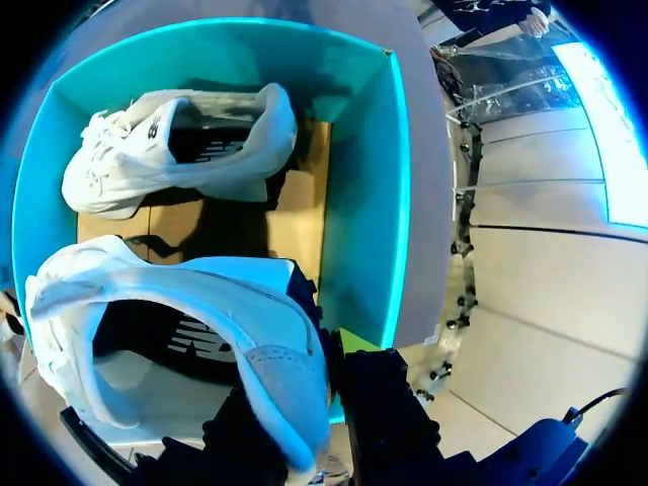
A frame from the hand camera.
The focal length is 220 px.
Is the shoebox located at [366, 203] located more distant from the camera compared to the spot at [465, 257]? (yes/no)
no

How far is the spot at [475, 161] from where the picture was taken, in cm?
I'd estimate 138.7 centimeters.

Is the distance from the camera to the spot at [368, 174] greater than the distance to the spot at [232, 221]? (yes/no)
no

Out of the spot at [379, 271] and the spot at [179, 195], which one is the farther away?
The spot at [179, 195] is farther.

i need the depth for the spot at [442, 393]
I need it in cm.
That's 141.9 centimeters.

